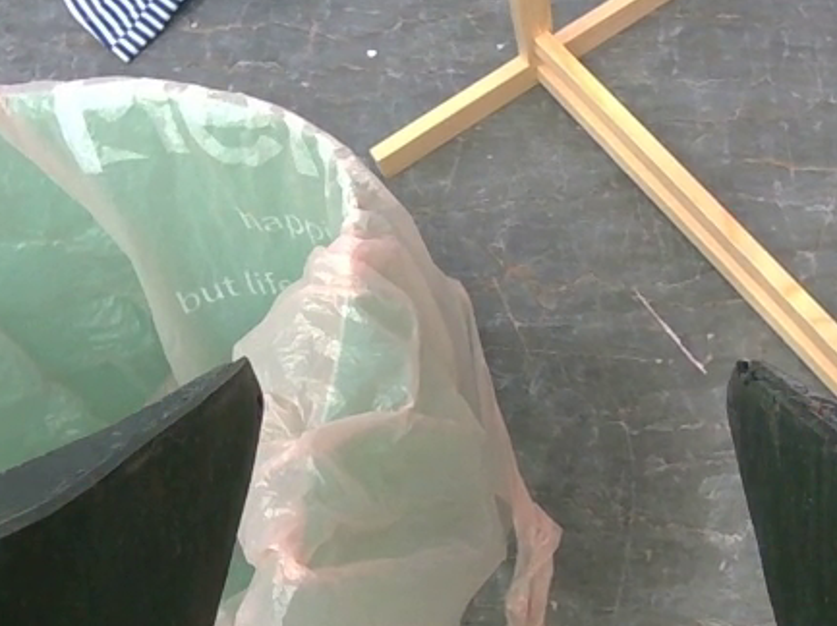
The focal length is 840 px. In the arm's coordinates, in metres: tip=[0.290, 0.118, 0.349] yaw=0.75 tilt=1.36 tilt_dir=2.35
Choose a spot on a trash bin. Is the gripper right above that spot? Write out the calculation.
Trash bin: at (62, 242)
Spot straight below the gripper: (583, 599)
Error right in the image ≈ -0.200 m
Error up in the image ≈ 0.118 m
Image right, in the arm's axes = (cos(yaw), sin(yaw)) = (cos(0.75), sin(0.75)) = (0.732, 0.682)
Image up, in the arm's axes = (-sin(yaw), cos(yaw)) = (-0.682, 0.732)
Move = error right · image right + error up · image up = -0.200 · (0.732, 0.682) + 0.118 · (-0.682, 0.732) = (-0.227, -0.050) m
New position = tip + move = (0.290, 0.118) + (-0.227, -0.050) = (0.063, 0.068) m
Distance to move = √((-0.227)² + (-0.050)²) = 0.232 m
Lined up (within 0.02 m)? 0.232 ≥ 0.02, so no
